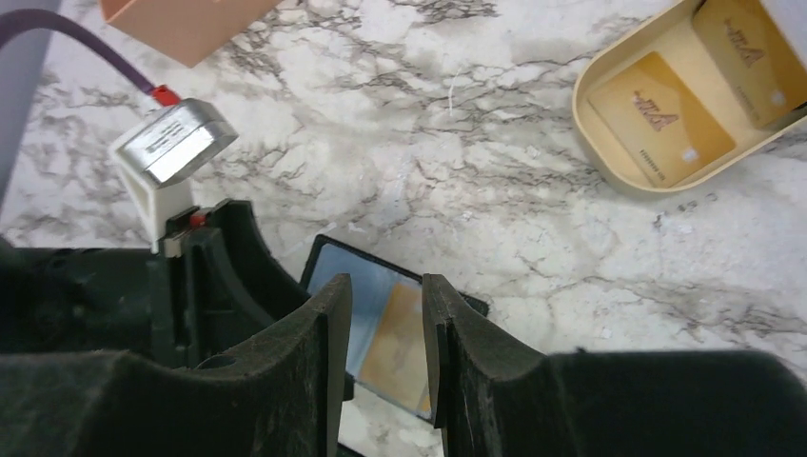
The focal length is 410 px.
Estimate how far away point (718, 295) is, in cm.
26.7
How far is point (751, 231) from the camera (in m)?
0.264
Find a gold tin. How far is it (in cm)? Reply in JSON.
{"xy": [588, 133], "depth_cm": 29.8}
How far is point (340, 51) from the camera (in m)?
0.374
